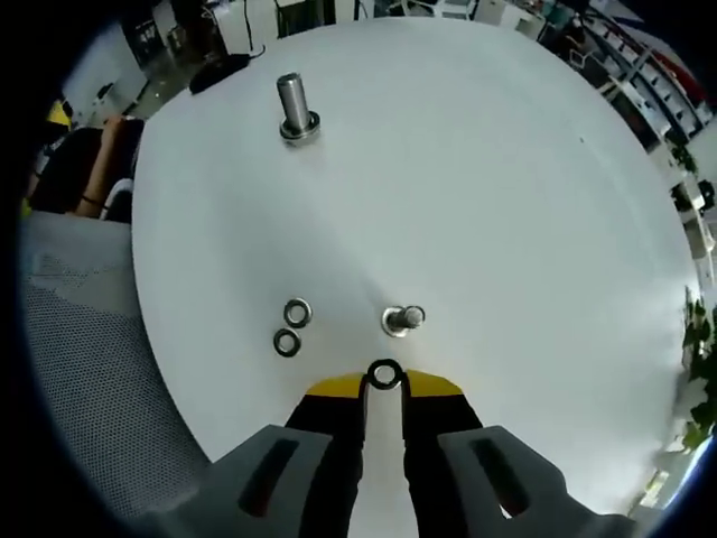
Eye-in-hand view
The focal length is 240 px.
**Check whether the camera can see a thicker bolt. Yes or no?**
yes

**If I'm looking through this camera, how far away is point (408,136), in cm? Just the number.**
18

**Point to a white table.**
(504,202)

